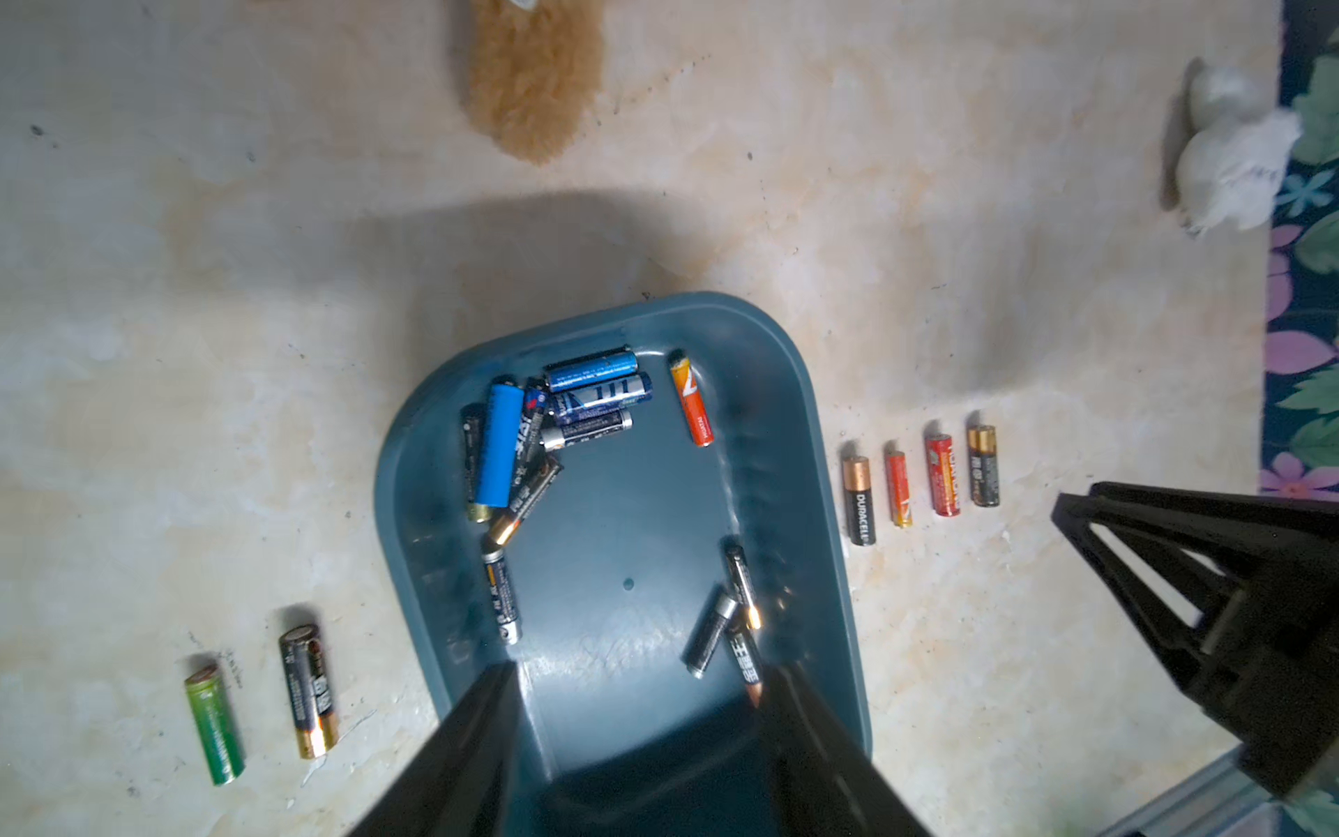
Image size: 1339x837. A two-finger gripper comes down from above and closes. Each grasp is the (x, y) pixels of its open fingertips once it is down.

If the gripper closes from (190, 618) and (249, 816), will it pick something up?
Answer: Yes

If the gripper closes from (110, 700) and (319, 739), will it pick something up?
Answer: No

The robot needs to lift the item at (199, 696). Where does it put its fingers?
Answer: [[172, 735], [266, 707]]

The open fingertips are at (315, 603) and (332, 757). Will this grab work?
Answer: Yes

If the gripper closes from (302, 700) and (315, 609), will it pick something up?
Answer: No

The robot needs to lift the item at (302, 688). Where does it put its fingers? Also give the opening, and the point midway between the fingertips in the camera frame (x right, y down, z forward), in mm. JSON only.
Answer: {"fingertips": [[264, 697], [361, 672]], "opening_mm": 35, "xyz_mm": [-143, 105, 198]}

